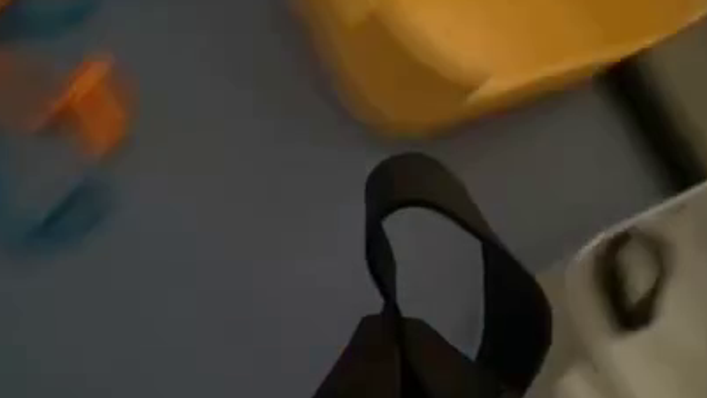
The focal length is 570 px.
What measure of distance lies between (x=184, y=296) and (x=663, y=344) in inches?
9.95

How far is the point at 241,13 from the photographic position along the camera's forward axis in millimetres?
297

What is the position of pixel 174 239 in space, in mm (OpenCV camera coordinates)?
(-76, 17, 239)

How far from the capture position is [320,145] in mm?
283

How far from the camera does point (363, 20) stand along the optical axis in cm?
24.1

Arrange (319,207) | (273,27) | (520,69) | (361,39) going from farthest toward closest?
(520,69), (273,27), (319,207), (361,39)

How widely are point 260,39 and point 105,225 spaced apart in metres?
0.123

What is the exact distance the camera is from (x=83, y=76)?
0.240 meters

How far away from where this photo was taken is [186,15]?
0.285 meters

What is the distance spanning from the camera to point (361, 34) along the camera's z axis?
24.6 centimetres

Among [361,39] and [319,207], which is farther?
[319,207]

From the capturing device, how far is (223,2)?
0.296 m

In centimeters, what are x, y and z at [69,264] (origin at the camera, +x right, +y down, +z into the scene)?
(-11.1, 2.6, 22.1)

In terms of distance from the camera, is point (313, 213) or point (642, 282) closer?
point (313, 213)

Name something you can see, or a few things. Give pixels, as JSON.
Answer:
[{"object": "black rubber band", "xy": [453, 266]}]

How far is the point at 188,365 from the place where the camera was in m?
0.221

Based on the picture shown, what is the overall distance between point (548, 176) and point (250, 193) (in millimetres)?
172

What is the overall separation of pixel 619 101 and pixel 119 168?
303 mm
